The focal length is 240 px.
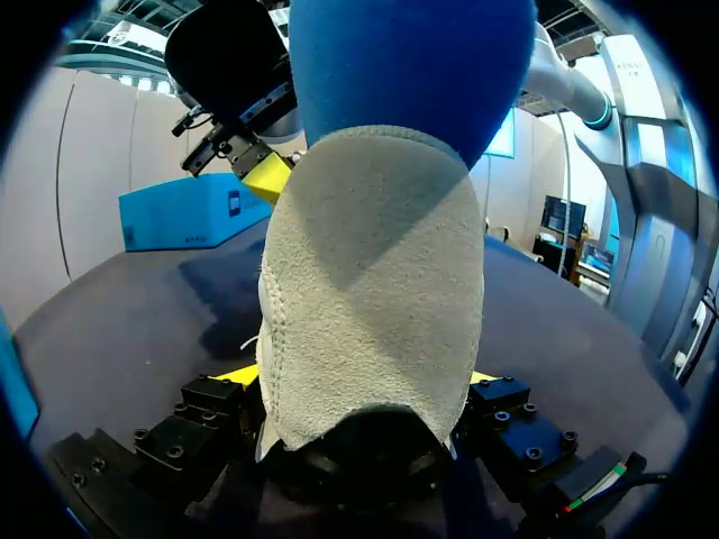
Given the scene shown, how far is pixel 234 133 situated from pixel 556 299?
39.9 centimetres

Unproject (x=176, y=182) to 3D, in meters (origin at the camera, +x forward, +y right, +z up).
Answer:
(0.323, -0.336, 0.173)

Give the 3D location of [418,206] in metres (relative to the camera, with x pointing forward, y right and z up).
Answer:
(0.053, 0.014, 0.016)

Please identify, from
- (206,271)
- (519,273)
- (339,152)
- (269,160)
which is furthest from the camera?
(519,273)

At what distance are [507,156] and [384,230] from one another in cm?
186.4

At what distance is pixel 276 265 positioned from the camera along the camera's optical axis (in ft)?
0.19

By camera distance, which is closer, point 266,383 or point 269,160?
point 266,383

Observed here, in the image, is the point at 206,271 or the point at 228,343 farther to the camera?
the point at 206,271

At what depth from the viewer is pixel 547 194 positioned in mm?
1887

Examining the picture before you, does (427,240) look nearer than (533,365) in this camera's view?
Yes

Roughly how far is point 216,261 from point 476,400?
1.217 ft

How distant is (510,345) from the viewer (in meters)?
0.17

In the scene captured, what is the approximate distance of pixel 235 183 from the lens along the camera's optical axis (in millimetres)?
443

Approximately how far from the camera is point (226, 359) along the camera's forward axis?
0.469 feet

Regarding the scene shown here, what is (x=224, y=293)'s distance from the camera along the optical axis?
0.23 metres

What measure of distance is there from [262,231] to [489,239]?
546 millimetres

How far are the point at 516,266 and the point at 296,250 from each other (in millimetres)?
422

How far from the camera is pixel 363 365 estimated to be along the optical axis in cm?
5.3

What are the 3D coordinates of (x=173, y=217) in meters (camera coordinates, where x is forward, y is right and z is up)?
(0.351, -0.359, 0.113)

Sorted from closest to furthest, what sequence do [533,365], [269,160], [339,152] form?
1. [339,152]
2. [269,160]
3. [533,365]

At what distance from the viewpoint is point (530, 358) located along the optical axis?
0.487 ft

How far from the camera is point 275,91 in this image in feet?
0.36
